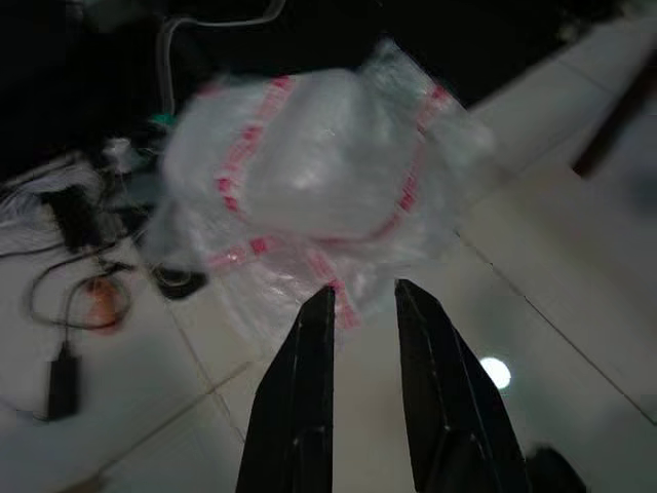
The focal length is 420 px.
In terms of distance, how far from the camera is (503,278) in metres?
0.824

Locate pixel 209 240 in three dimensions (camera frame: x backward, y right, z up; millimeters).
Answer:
(-789, -234, 10)

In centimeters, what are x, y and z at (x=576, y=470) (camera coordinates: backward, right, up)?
(-68.2, 39.4, -36.6)

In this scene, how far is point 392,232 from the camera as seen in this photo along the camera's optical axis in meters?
0.749

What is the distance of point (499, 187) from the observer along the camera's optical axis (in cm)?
89.7

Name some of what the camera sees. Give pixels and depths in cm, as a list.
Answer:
- plastic bag (319,175): 59.6 cm

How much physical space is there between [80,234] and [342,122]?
0.627 meters

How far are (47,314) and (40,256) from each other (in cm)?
14.0

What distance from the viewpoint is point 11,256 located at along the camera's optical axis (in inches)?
35.27

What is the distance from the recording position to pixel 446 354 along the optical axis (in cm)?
7.9

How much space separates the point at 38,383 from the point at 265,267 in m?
0.477

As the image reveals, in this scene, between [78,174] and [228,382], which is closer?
[228,382]

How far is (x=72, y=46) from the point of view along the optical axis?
32.21 inches

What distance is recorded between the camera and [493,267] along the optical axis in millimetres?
830

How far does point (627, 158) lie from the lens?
0.909 m

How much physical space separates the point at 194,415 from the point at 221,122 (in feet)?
1.701
